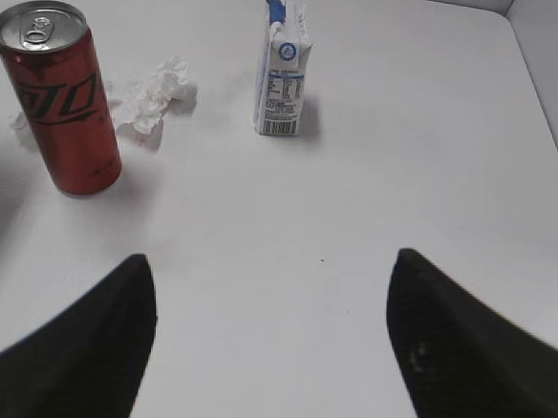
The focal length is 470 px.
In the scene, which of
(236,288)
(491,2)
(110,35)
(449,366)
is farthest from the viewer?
(491,2)

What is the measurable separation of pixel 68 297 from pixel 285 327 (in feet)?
0.499

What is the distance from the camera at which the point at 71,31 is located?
285mm

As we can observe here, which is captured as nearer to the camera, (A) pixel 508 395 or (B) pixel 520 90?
(A) pixel 508 395

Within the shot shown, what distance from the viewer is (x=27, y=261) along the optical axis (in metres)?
0.343

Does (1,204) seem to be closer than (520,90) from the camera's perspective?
Yes

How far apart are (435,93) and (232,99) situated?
0.226 metres

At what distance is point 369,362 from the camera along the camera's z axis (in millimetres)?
327

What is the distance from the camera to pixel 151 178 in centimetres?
39.9

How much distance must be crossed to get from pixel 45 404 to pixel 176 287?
28.1 cm

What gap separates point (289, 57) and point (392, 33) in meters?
0.265

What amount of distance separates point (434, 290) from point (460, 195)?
1.177 ft

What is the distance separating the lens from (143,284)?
0.363ft

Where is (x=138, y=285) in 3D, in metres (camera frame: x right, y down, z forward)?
(-0.031, 0.017, 0.106)

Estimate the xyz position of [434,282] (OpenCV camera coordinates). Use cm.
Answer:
(3.3, 1.6, 10.1)

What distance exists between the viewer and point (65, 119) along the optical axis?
12.35 inches

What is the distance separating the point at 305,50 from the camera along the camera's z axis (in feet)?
1.222

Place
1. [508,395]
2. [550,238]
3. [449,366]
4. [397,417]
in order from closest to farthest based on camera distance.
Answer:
[508,395] < [449,366] < [397,417] < [550,238]

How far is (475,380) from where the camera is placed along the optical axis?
0.257ft

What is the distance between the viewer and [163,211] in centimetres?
38.1

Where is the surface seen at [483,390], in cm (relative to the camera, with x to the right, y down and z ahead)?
(3.2, 2.9, 7.5)

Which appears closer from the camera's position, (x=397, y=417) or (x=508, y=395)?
(x=508, y=395)

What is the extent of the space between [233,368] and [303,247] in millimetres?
109
